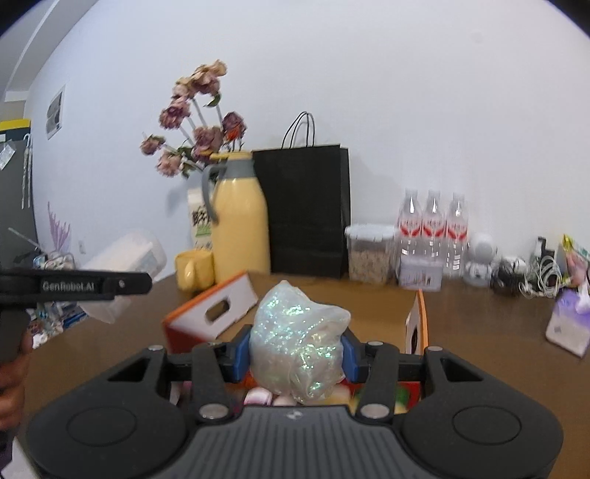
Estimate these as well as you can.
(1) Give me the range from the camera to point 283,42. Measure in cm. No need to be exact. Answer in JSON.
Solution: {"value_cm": 64}
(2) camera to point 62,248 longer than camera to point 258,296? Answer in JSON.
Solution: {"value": true}
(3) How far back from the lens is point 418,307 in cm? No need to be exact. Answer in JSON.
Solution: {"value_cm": 37}
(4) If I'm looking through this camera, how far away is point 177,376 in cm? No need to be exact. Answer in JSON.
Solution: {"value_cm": 9}
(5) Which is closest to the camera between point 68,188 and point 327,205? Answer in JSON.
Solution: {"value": "point 327,205"}
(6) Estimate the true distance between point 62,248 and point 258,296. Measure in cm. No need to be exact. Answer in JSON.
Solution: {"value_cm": 188}
